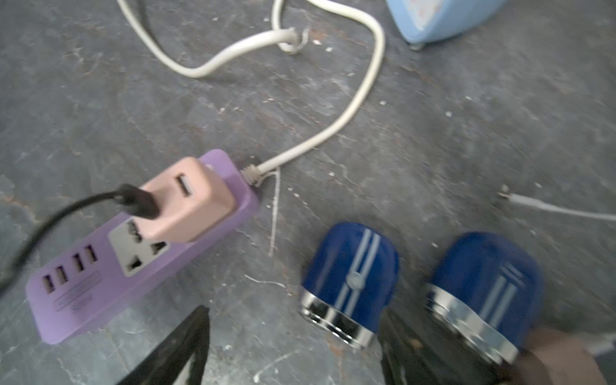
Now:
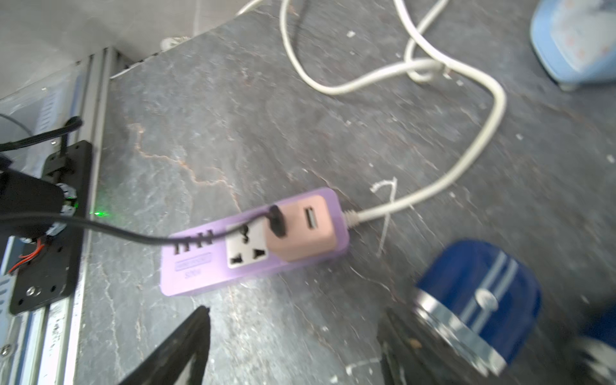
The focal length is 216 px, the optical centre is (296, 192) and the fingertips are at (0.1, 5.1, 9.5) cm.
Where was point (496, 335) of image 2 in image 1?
[364, 311]
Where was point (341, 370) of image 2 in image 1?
[250, 381]
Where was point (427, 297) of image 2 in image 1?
[308, 294]
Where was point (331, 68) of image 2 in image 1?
[193, 41]
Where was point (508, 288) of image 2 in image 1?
[372, 262]
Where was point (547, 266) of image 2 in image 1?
[408, 224]
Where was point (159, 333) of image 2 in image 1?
out of view
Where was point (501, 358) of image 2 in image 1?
[369, 332]
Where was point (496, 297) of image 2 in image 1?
[363, 275]
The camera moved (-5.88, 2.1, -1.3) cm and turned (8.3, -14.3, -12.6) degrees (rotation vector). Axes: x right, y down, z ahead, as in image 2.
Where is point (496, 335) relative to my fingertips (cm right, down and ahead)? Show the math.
In image 1: (364, 311)
Lens distortion: small
With the camera's turn undone = (364, 311) rotated by (-8.3, 14.3, 12.6) degrees = (402, 394)
Parallax in x = 402 - 496 = -94 px
Pixels from centre = 402 - 296 = 106 px
Depth = (focal length * move right - pixels from centre * move ahead) / parallax = (216 * (-5.88) - 106 * (-1.3)) / (-94) = (-1270.08 - (-137.8)) / (-94) = -1132.28 / (-94) = 12.0 cm
Right of the camera ~ 11.2 cm
Down from the camera ~ 7.4 cm
From the fingertips = (right, down, depth) - fingertips = (11.2, 7.4, 12.0) - (0.1, 5.1, 9.5) = (11.1, 2.3, 2.5) cm
Between the fingers? no
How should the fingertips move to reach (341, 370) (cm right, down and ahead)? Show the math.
In image 1: (250, 381)
Lens distortion: small
With the camera's turn undone = (250, 381) rotated by (-8.3, 14.3, 12.6) degrees = (254, 422)
Parallax in x = 254 - 341 = -87 px
Pixels from centre = 254 - 296 = -42 px
Depth = (focal length * move right - pixels from centre * move ahead) / parallax = (216 * (-5.88) - (-42) * (-1.3)) / (-87) = (-1270.08 - 54.6) / (-87) = -1324.68 / (-87) = 15.2 cm
Right of the camera ~ 3.2 cm
Down from the camera ~ 11.7 cm
From the fingertips = (right, down, depth) - fingertips = (3.2, 11.7, 15.2) - (0.1, 5.1, 9.5) = (3.1, 6.6, 5.7) cm
Between the fingers? no
